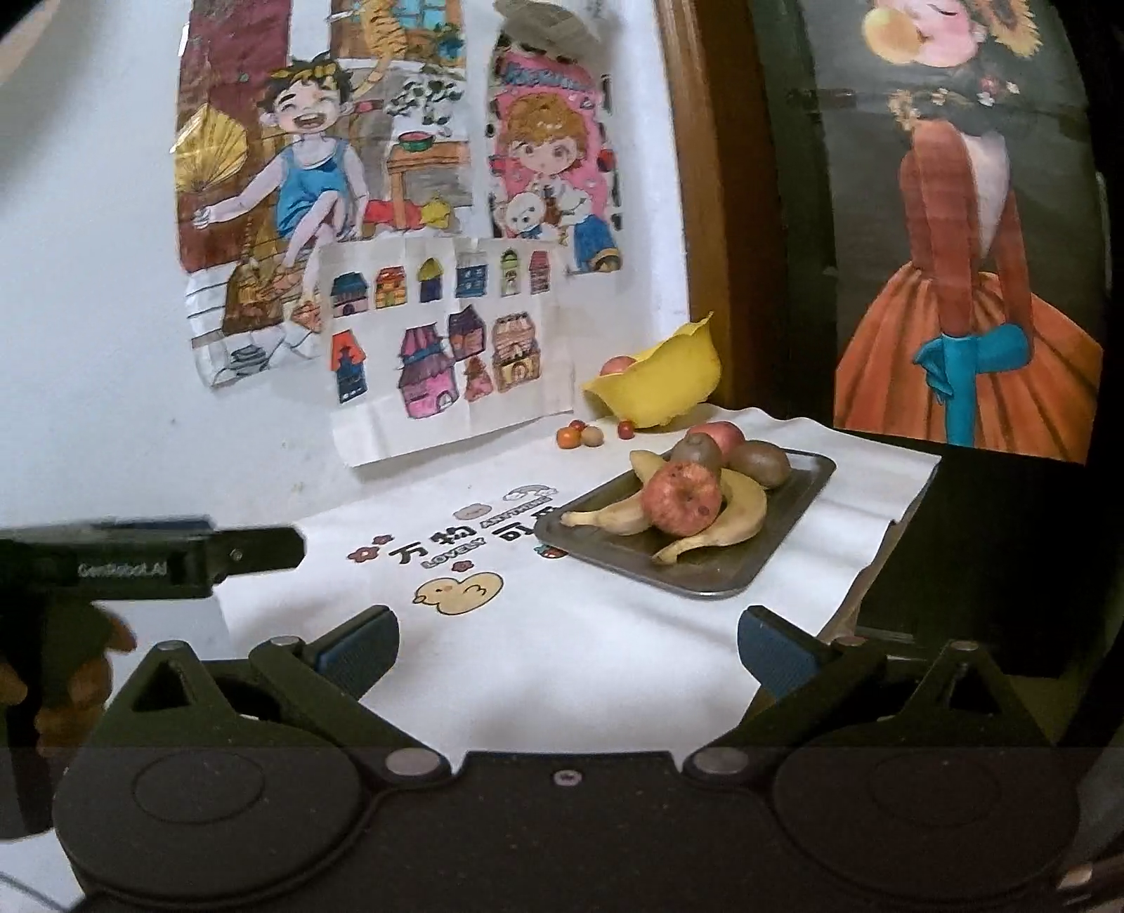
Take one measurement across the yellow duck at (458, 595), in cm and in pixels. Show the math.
Actual span: about 7.0 cm
Edge pixels: (412, 601), (500, 590)
Span in the image = sqrt((500 - 412)^2 + (601 - 590)^2) = 89 px
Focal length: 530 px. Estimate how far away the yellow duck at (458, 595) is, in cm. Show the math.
Depth = focal length * actual span / span in the image = 530 * 7.0 / 89 = 41.7 cm
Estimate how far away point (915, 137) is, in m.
0.637
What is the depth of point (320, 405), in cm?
53.2
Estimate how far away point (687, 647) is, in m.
0.310
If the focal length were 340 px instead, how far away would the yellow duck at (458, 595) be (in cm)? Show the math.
Depth = focal length * actual span / span in the image = 340 * 7.0 / 89 = 26.7 cm
